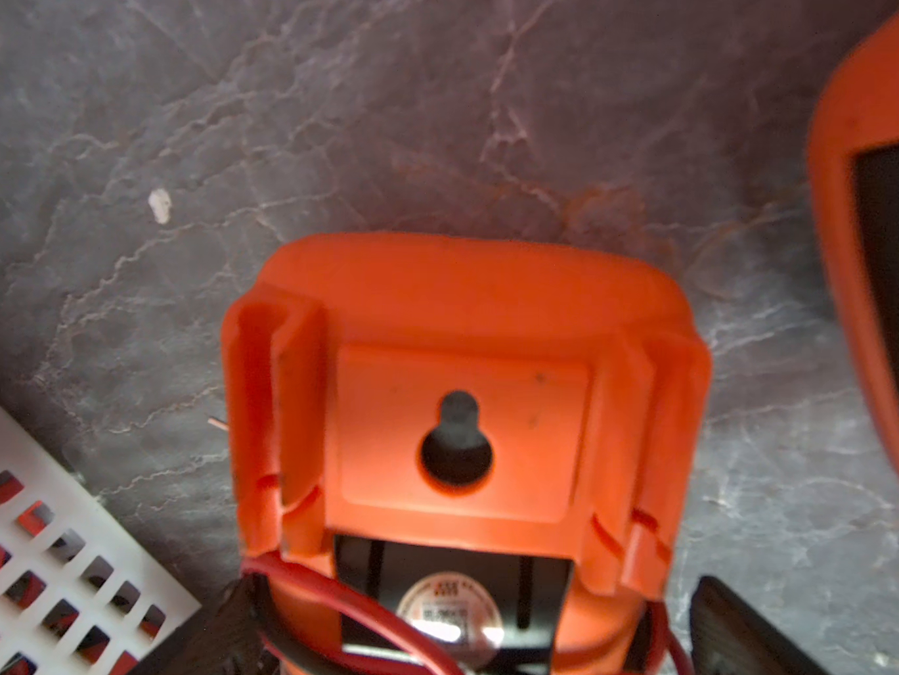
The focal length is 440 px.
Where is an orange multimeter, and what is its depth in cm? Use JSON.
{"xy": [381, 468], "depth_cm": 7.0}
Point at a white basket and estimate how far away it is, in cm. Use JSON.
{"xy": [40, 539], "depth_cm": 12.5}
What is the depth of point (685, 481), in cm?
6.5
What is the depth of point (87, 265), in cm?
10.9
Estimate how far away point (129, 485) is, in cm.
14.0
